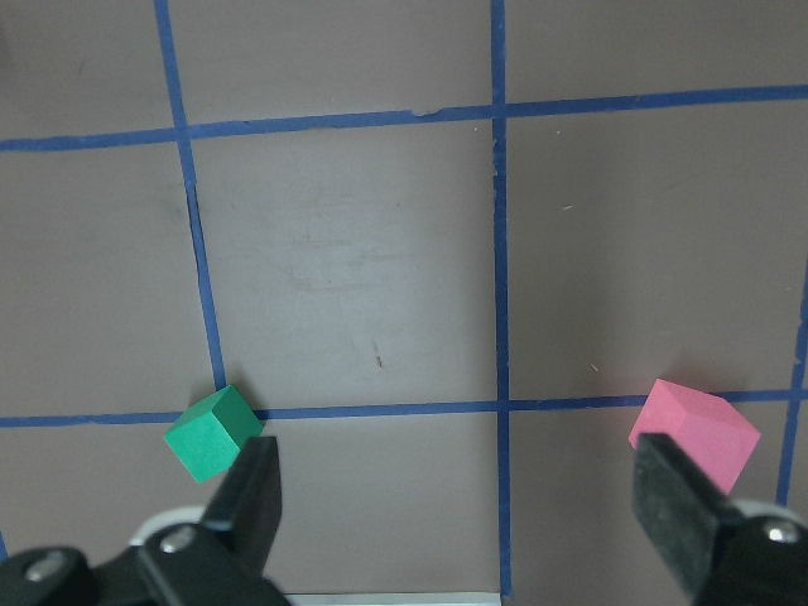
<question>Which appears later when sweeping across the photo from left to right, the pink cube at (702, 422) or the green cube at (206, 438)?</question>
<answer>The pink cube</answer>
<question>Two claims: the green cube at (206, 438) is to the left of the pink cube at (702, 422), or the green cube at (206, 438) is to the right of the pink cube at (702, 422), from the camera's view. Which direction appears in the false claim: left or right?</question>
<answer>Right</answer>
